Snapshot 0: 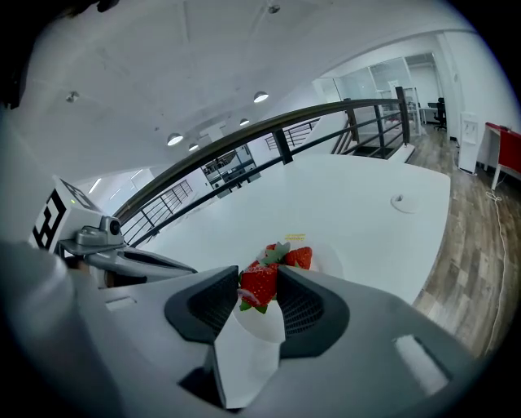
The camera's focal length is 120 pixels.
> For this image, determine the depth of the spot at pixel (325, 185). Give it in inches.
12.0 inches
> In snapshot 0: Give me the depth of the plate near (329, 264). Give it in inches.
5.5 inches
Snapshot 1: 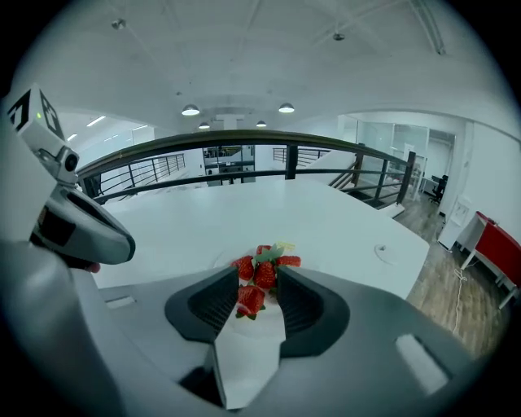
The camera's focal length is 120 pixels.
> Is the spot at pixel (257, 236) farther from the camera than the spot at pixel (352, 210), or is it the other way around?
The spot at pixel (352, 210)
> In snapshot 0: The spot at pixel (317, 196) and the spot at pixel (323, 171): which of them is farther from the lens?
The spot at pixel (323, 171)
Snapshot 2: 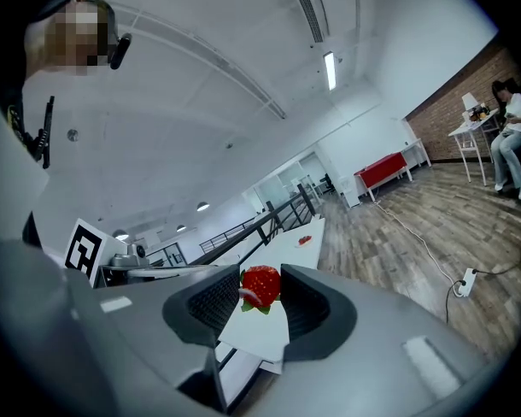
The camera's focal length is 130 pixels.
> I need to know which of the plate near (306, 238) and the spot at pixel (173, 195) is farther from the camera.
The spot at pixel (173, 195)
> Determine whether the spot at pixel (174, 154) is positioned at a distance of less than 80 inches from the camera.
No
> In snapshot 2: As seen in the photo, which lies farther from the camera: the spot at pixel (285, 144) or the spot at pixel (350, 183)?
The spot at pixel (285, 144)
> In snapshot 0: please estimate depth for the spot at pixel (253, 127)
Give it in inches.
23.3 inches
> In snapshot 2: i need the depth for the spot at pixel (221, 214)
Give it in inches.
225.9 inches
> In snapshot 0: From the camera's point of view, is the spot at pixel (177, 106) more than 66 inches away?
Yes
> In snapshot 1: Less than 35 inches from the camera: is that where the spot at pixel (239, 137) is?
Yes
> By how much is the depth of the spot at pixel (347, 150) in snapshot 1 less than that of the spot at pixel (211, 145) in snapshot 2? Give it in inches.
110.0 inches
